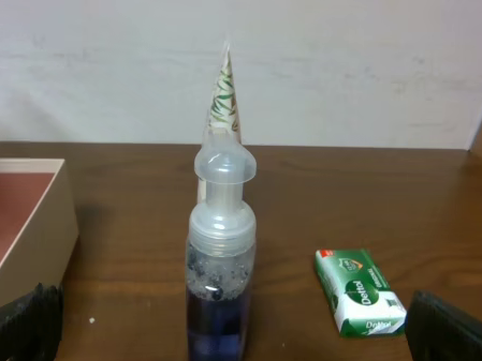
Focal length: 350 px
What lateral offset do the fingertips have to make up to be aligned with the green soap pack at x=368, y=310?
10.9 cm to the right

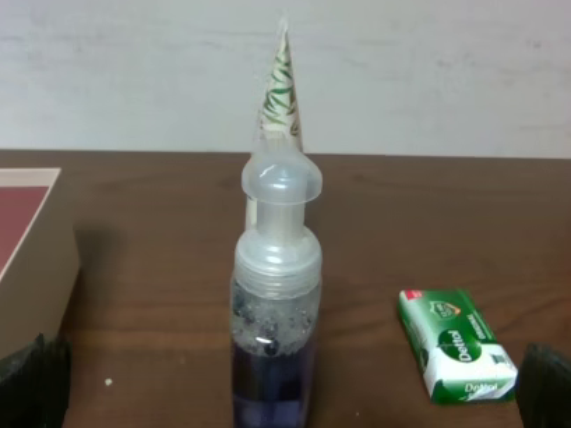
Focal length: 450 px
What lateral offset do the fingertips have to make up to be aligned with the green soap pack at x=468, y=368?
10.9 cm to the right

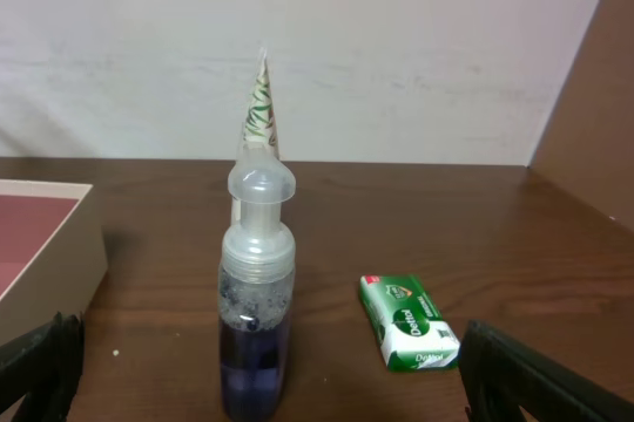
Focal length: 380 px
What lateral offset do the fingertips have to make up to be aligned with the green soap pack at x=418, y=341?
10.9 cm to the right

